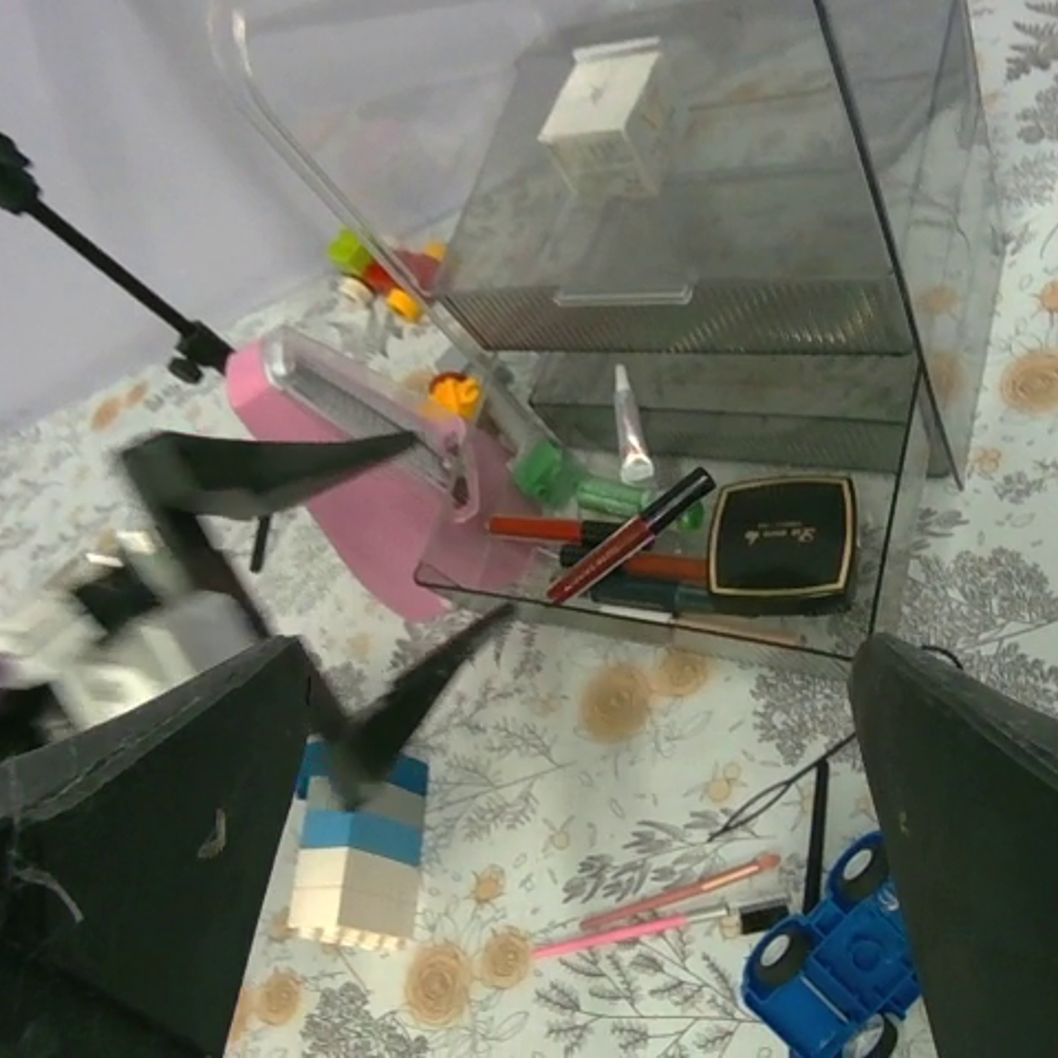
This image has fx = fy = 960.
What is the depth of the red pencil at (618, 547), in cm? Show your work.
Actual span ≈ 10.1 cm
Endpoints: (552, 600), (710, 476)
Span in pixels = √((710 - 552)² + (600 - 476)²) = 201 px
Distance from the camera = focal length · actual span / span in pixels = 960 · 10.1 / 201 = 48.2 cm
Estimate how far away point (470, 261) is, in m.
0.487
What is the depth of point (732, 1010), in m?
0.423
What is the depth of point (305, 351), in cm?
48.0
